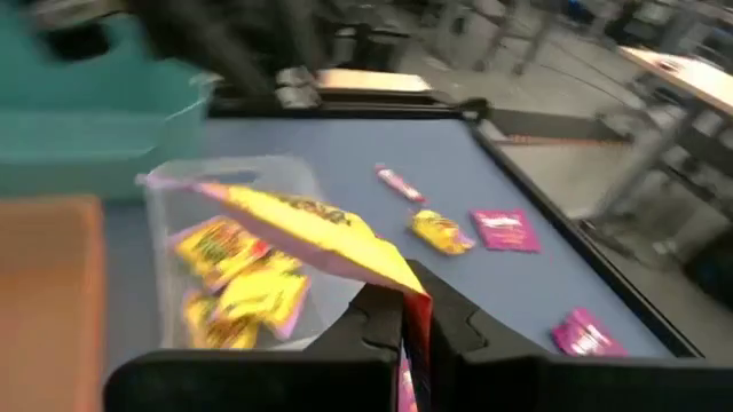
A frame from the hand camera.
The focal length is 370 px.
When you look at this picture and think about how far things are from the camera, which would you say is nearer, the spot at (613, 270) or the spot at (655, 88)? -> The spot at (613, 270)
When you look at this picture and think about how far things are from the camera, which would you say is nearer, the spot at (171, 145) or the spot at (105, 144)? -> The spot at (171, 145)
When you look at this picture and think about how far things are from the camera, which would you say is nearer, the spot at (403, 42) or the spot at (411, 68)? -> The spot at (403, 42)
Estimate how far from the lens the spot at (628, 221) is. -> 2.28 m
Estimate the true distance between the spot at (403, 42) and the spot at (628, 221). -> 1.75 m
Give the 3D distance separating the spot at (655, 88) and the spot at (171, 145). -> 4.26 m
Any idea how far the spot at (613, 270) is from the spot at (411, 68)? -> 2.97 m
